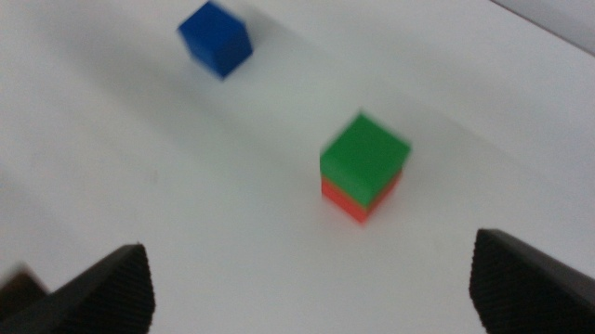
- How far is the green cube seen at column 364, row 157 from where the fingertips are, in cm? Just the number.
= 20
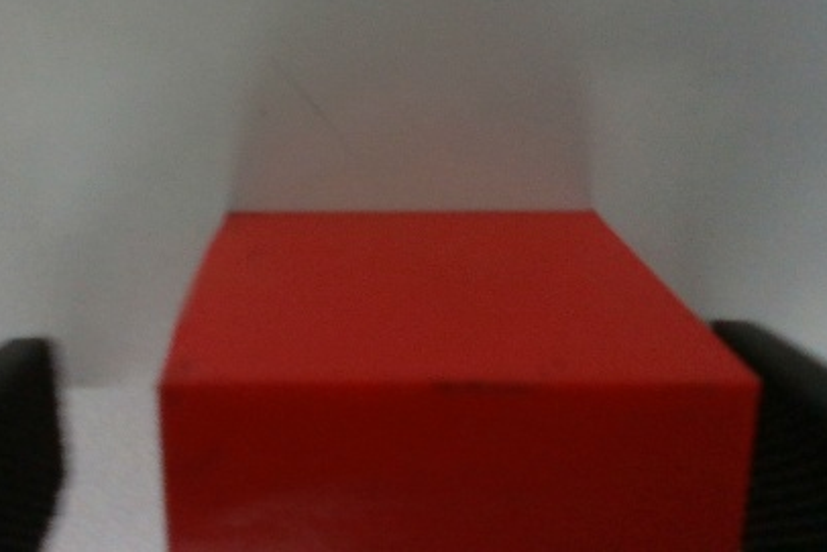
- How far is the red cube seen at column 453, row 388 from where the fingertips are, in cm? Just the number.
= 4
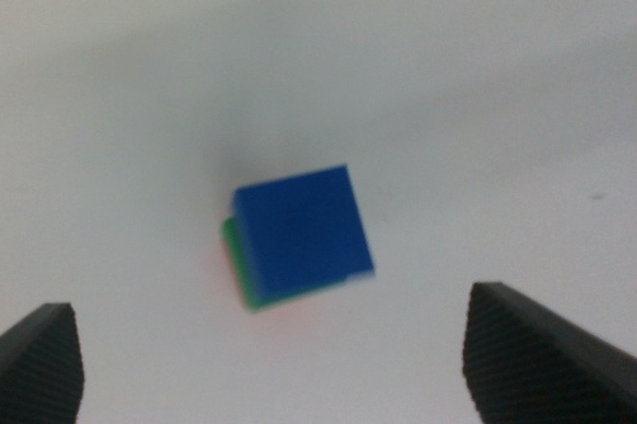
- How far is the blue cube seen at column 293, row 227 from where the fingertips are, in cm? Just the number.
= 14
